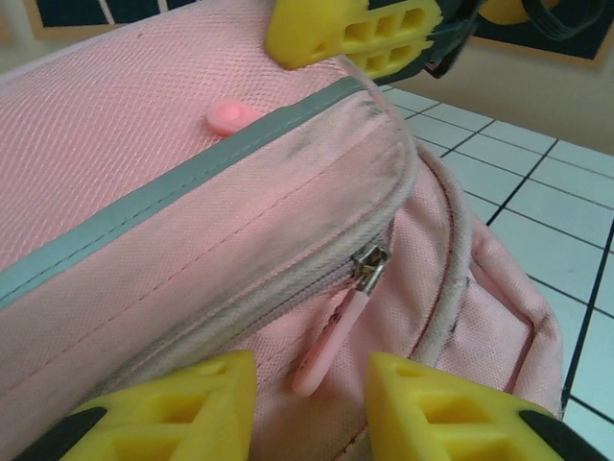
The distance between the lens and point (592, 421) is 22 cm.
In this photo, of point (582, 203) and point (308, 131), the one closer to the camera is point (308, 131).
The depth at point (520, 203) is 42 cm.
The camera is separated from point (412, 311) by 10 cm.
The distance from point (592, 421) to point (308, 131) is 24 cm.
